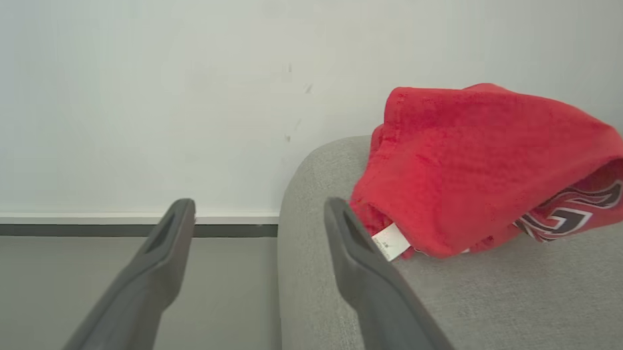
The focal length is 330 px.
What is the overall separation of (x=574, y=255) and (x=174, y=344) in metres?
0.565

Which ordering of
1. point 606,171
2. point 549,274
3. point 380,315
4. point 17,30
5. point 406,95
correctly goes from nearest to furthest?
point 380,315 < point 606,171 < point 549,274 < point 406,95 < point 17,30

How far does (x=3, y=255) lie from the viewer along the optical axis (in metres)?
0.613

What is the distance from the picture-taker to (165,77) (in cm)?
52.3

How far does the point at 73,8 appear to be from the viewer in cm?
45.3

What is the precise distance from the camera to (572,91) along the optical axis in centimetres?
61.4

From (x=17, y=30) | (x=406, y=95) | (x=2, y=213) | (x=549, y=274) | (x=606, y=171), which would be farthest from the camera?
(x=2, y=213)

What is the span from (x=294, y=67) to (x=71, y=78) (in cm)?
37.8

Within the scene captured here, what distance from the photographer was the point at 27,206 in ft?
2.039

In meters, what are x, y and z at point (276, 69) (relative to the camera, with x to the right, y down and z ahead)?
(-0.059, -0.173, 0.540)

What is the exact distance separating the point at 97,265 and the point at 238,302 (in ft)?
1.075

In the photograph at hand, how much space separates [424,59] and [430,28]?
1.85 inches

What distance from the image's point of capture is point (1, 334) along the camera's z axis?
0.482m

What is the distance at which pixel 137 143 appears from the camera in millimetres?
579

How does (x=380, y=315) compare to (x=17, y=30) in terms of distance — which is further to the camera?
(x=17, y=30)

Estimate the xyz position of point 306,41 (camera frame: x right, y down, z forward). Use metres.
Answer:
(-0.009, -0.209, 0.523)

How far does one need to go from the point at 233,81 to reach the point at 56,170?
16.28 inches

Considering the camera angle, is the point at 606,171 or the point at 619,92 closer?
the point at 606,171

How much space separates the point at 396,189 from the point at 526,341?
5.34 inches

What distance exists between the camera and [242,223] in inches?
27.01

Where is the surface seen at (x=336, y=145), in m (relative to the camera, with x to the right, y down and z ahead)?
(0.033, -0.039, 0.449)

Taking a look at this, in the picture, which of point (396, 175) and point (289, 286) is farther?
point (289, 286)

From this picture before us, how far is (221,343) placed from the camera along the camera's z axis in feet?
1.735
